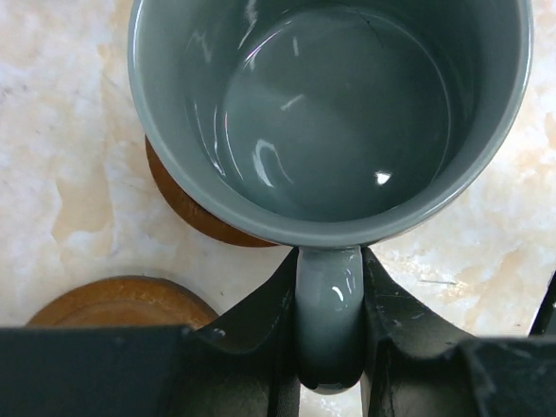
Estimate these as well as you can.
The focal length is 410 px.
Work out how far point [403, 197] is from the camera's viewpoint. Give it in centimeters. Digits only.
12.5
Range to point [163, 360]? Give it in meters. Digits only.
0.034
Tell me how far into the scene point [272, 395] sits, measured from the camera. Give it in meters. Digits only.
0.067
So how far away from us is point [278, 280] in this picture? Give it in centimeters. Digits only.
11.0
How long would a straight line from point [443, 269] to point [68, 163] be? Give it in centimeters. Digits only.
20.1
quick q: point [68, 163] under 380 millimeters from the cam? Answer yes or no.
yes
